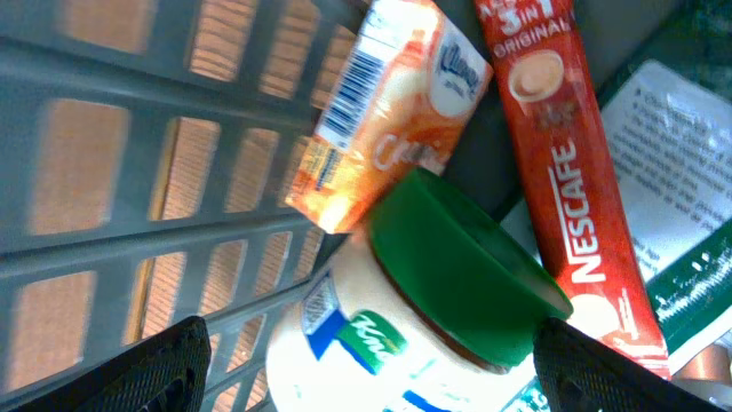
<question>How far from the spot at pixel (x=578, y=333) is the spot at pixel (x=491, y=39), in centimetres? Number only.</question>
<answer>10.1</answer>
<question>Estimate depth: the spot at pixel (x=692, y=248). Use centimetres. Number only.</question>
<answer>12.0</answer>
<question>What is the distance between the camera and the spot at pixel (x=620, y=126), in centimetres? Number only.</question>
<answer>12.5</answer>
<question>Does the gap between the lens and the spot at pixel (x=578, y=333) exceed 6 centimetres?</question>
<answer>yes</answer>
